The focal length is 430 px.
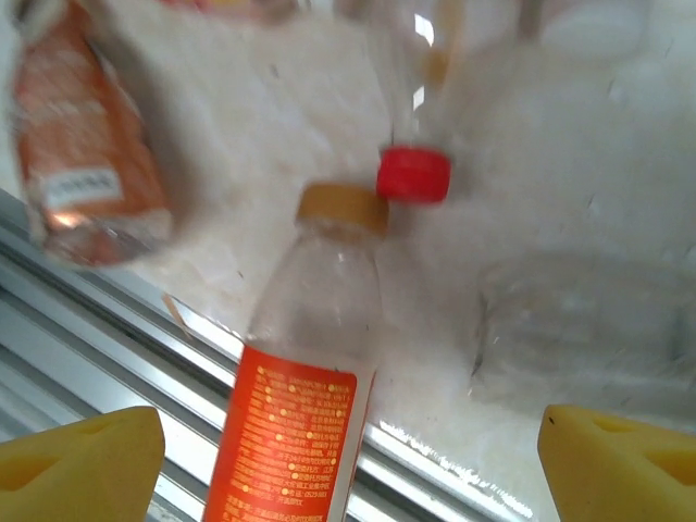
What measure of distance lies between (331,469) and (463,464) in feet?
0.25

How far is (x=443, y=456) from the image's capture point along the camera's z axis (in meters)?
0.20

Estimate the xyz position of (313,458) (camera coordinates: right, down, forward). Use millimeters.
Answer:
(-13, 70, 155)

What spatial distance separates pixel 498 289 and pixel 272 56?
16.7 centimetres

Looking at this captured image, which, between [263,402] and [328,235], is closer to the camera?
[263,402]

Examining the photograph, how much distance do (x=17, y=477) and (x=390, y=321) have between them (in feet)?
0.52

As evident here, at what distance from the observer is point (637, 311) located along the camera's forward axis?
0.19m

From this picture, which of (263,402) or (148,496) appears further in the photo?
(263,402)

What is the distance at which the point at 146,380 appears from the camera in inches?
9.02

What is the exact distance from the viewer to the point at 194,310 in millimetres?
227

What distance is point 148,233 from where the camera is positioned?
0.664ft

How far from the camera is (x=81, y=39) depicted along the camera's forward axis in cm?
20.8

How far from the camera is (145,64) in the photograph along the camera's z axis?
23.8 cm

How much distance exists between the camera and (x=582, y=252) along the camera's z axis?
7.75 inches

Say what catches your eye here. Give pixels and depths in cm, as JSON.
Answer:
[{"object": "orange-label bottle", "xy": [295, 436], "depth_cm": 15.3}]

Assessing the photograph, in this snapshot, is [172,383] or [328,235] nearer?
[328,235]

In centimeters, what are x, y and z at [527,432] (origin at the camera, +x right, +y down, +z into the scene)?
(8.3, 7.7, 19.7)

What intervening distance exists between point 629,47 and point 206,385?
0.25m
